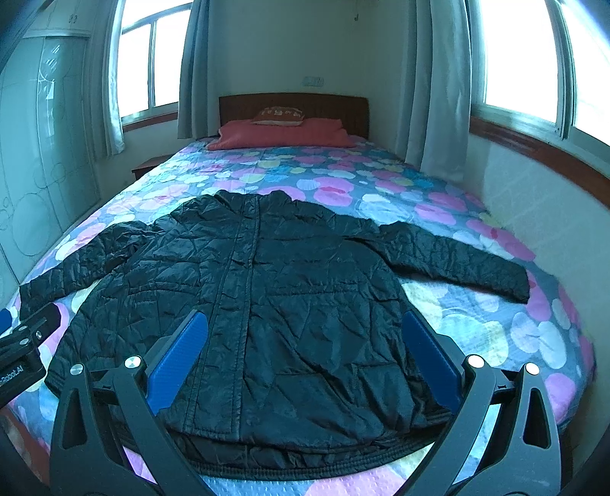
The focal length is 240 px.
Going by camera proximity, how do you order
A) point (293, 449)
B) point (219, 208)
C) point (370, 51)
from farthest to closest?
point (370, 51), point (219, 208), point (293, 449)

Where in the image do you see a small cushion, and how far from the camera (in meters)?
(282, 115), 1.387 meters

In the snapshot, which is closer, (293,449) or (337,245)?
(293,449)

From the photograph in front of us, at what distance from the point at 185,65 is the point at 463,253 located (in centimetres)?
207.4

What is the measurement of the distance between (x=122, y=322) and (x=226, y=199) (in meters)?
0.39

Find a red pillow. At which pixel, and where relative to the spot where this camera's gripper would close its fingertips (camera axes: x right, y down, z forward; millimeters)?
(286,134), offset (-126, -751, 1239)

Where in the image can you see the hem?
[305,454]

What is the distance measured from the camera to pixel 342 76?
5.002ft

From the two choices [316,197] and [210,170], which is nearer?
[316,197]

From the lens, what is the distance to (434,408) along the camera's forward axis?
0.597 ft

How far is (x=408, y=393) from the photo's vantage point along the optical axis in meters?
0.20

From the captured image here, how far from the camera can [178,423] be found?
0.15 m

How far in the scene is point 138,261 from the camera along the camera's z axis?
1.140 ft

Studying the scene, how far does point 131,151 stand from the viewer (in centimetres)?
163.7

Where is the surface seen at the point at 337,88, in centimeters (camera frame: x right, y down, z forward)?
(25.6, -128.1, 158.3)

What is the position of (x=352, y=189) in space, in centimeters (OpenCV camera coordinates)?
(15.0, -18.6, 73.9)

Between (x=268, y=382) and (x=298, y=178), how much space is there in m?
0.71

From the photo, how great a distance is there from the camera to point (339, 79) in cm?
153.6

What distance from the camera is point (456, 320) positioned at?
0.31 metres

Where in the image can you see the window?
[522,57]

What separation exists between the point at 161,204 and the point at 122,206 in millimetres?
188
